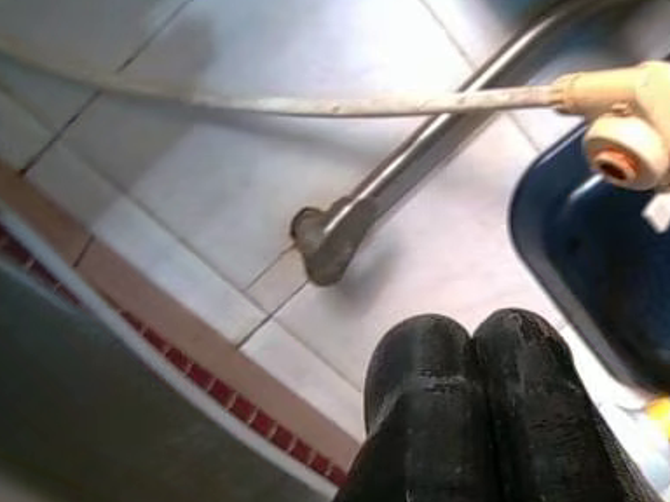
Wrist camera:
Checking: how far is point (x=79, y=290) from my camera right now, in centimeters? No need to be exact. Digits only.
43
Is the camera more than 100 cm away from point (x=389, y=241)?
No
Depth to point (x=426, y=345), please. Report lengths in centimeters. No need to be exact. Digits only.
9
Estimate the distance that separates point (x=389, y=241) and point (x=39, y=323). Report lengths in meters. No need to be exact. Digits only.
0.25
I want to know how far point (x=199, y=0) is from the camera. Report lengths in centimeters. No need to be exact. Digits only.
46
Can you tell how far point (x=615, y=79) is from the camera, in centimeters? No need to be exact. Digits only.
32
